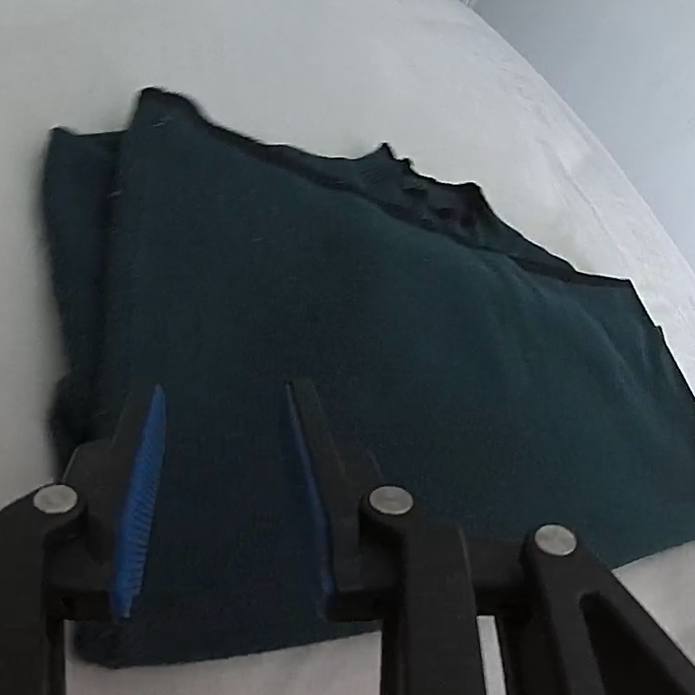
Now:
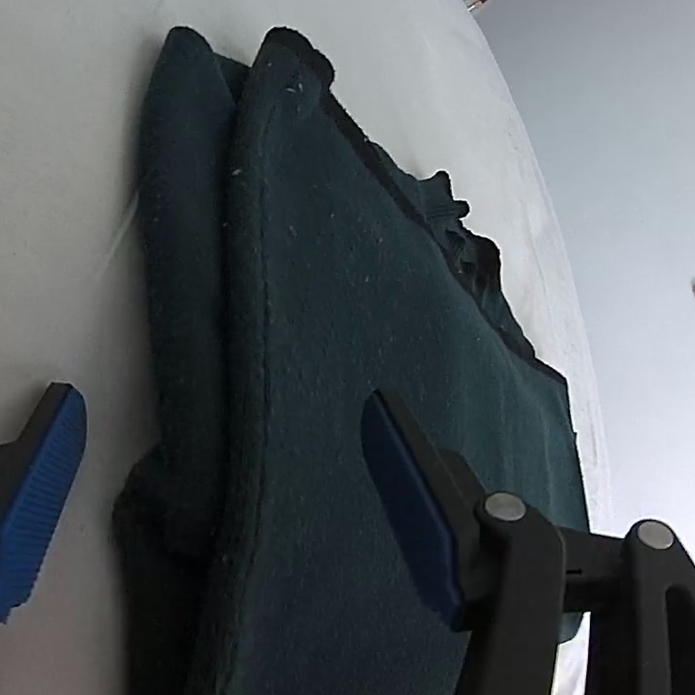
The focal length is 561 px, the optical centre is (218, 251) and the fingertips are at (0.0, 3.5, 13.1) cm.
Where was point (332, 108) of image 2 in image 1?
[212, 129]
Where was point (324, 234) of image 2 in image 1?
[213, 225]
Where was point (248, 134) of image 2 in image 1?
[122, 175]
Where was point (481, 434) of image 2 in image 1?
[457, 346]
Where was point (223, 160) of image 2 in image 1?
[104, 200]
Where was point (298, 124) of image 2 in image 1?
[175, 152]
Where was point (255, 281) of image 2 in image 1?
[134, 274]
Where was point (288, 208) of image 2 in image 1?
[166, 215]
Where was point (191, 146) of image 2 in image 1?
[74, 203]
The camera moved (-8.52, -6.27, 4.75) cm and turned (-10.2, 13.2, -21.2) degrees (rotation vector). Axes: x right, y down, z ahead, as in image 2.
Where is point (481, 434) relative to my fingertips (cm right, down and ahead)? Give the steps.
Same point in image 1: (457, 346)
Lens distortion: too large to triangulate
Depth by eye ≈ 24.2 cm
Right of the camera ≈ 12.8 cm
Down from the camera ≈ 8.9 cm
Offset = (right, down, depth) − fingertips = (12.8, 8.9, 24.2) − (0.0, 3.5, 13.1) = (12.8, 5.4, 11.1) cm
Between the fingers? no
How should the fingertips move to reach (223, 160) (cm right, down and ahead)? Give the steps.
Same point in image 1: (104, 200)
Lens distortion: small
Corrected for the turn = (104, 200) rotated by (10.2, -13.2, 21.2) degrees = (5, 22)
Parallax in x = 5 − 223 = -218 px
Pixels from centre = 5 − 218 = -213 px
Depth = (focal length × move right − pixels from centre × move ahead) ÷ parallax = (561 × (-8.52) − (-213) × 4.75) ÷ (-218) = (-4779.72 − (-1011.75)) ÷ (-218) = -3767.97 ÷ (-218) = 17.3 cm
Right of the camera = (x − centre x) × depth ÷ focal length = (223 − 218) × 17.3 ÷ 561 = 0.2 cm
Down from the camera = (y − centre y) × depth ÷ focal length = (160 − 251) × 17.3 ÷ 561 = -2.8 cm
Offset = (right, down, depth) − fingertips = (0.2, -2.8, 17.3) − (0.0, 3.5, 13.1) = (0.2, -6.3, 4.2) cm
Between the fingers? no
